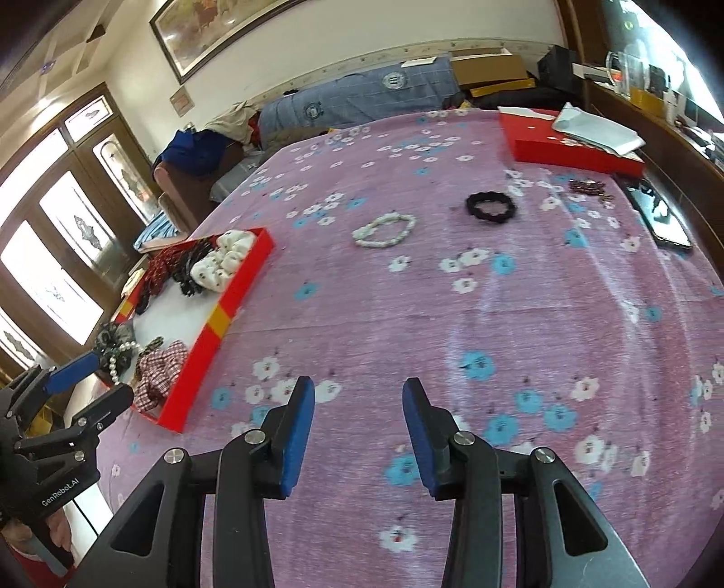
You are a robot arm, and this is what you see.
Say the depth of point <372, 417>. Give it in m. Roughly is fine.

0.18

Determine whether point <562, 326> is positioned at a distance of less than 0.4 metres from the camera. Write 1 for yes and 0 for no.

1

